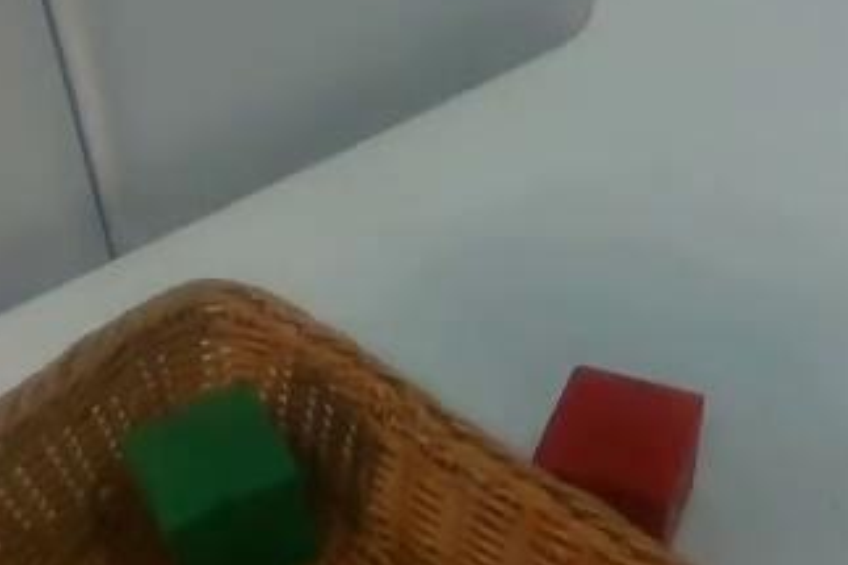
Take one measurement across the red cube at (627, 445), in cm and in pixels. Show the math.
True size ≈ 5.2 cm
Edge pixels: (552, 415), (693, 472)
Size in pixels = √((693 − 552)² + (472 − 415)²) = 152 px
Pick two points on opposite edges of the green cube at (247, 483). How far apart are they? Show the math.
True size ≈ 5.2 cm
Edge pixels: (155, 527), (299, 459)
Size in pixels = √((299 − 155)² + (527 − 459)²) = 159 px
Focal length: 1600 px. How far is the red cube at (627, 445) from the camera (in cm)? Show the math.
Distance = focal length × true size ÷ size in pixels = 1600 × 5.2 ÷ 152 = 54.7 cm
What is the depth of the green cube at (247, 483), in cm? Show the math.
Distance = focal length × true size ÷ size in pixels = 1600 × 5.2 ÷ 159 = 52.3 cm
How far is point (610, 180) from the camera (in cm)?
72.2
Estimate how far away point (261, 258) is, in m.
0.699
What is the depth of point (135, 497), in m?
0.596
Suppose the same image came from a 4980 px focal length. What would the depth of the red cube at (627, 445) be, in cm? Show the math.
Distance = focal length × true size ÷ size in pixels = 4980 × 5.2 ÷ 152 = 170.4 cm
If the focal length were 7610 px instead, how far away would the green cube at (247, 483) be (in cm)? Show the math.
Distance = focal length × true size ÷ size in pixels = 7610 × 5.2 ÷ 159 = 248.9 cm
